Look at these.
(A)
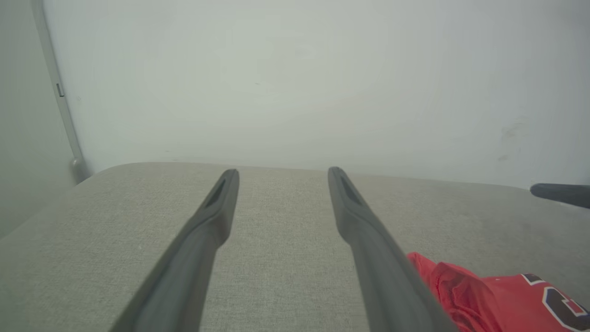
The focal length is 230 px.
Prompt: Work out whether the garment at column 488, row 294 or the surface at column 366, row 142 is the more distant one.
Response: the surface at column 366, row 142

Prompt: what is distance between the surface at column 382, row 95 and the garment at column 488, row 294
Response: 56.1 centimetres

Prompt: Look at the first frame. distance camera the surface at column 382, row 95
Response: 65.7 centimetres

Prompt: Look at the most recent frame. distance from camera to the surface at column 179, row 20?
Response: 55.4 centimetres

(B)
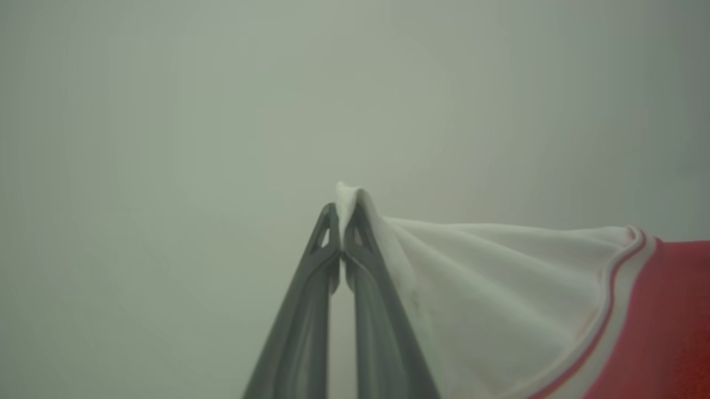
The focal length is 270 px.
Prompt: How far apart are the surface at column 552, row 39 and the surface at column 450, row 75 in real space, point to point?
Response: 16.6 centimetres

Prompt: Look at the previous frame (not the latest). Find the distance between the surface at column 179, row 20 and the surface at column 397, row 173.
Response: 78.0 centimetres

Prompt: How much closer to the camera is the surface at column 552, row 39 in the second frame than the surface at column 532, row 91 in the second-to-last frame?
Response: 27.9 centimetres

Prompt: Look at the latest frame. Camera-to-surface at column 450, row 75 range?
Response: 39.5 centimetres

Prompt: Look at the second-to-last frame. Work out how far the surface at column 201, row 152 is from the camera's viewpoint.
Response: 71.4 centimetres

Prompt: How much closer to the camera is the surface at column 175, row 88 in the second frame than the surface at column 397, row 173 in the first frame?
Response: 41.1 centimetres

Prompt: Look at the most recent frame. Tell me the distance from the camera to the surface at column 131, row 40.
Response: 35.4 centimetres

